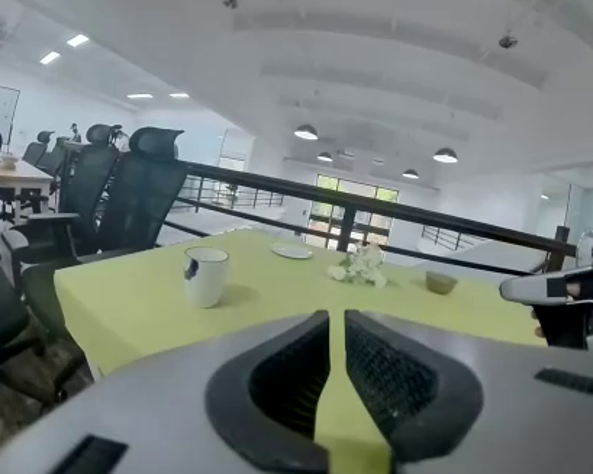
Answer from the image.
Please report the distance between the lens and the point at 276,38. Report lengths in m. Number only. 3.061
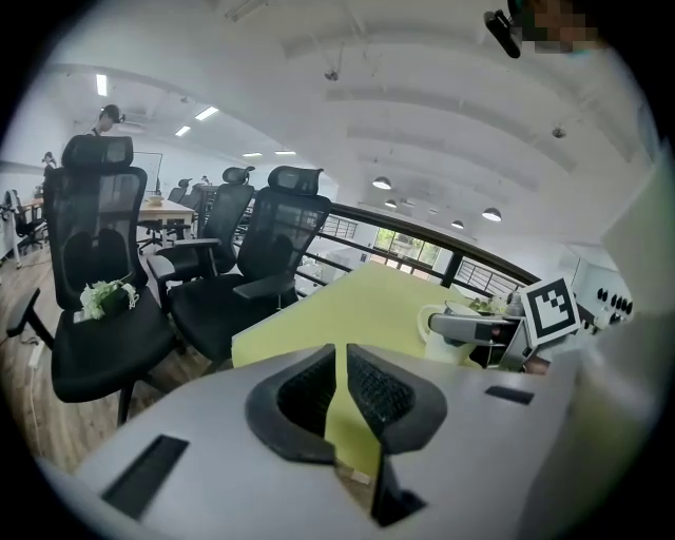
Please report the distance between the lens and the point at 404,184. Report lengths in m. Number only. 5.287
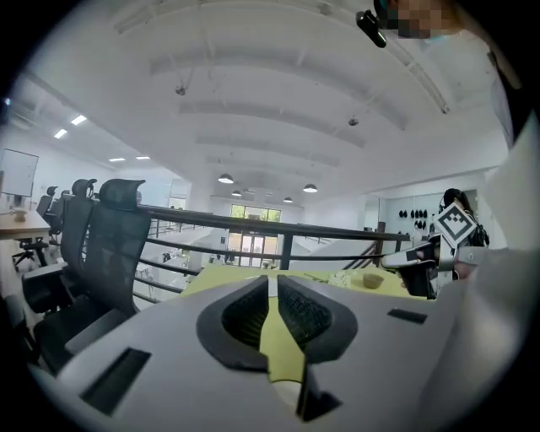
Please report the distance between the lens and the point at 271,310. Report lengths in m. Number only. 0.343
